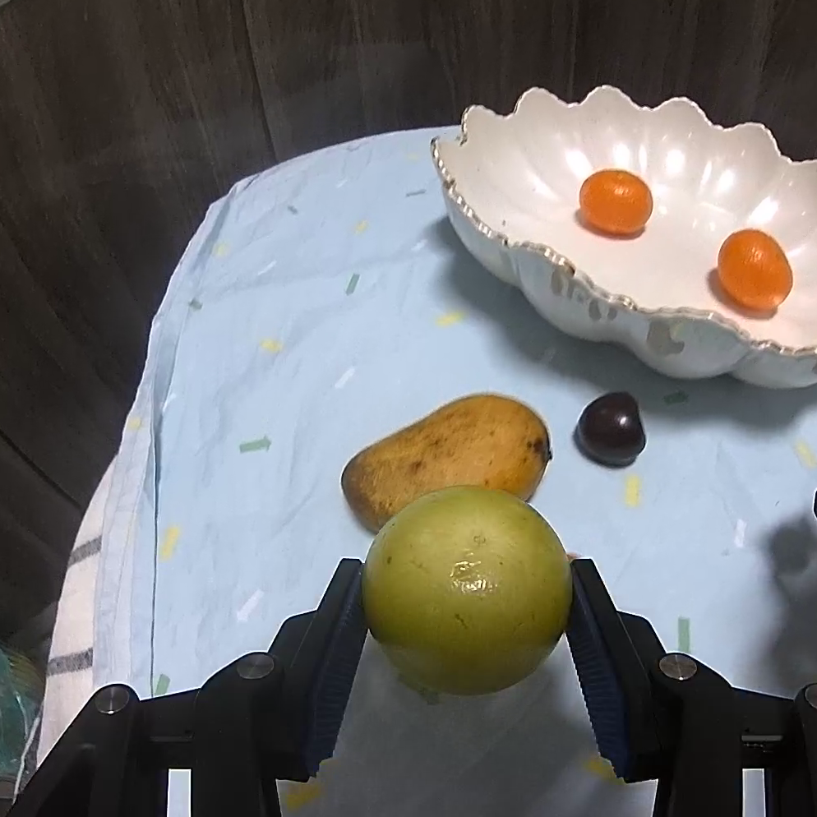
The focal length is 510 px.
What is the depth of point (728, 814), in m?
0.042
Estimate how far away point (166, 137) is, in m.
0.326
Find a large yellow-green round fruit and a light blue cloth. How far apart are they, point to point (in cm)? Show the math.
Large yellow-green round fruit: pixel (463, 579), depth ≈ 9.0 cm
Light blue cloth: pixel (327, 308), depth ≈ 25.6 cm
Difference in the image plane ≈ 12.1 cm
Depth difference = 25.6 - 9.0 = 16.6 cm
Distance = √(difference in the image plane² + depth difference²) = √(12.1² + 16.6²) = 20.5 cm
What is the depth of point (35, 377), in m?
0.366
